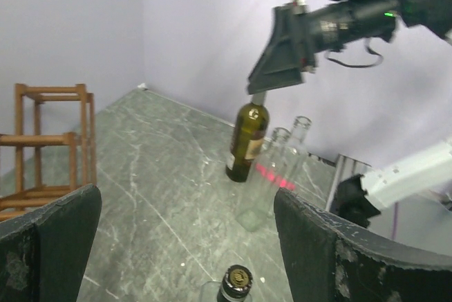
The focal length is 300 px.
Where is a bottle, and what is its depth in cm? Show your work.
Pixel: (253, 119)
Edge pixels: (233, 132), (263, 140)
Size in pixels = √((263 - 233)² + (140 - 132)²) = 31 px
Actual size ≈ 7.2 cm
Distance = focal length · actual size / size in pixels = 300 · 7.2 / 31 = 69.7 cm
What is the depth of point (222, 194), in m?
0.736
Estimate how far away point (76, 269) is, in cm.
12.0
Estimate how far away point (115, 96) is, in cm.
98.4
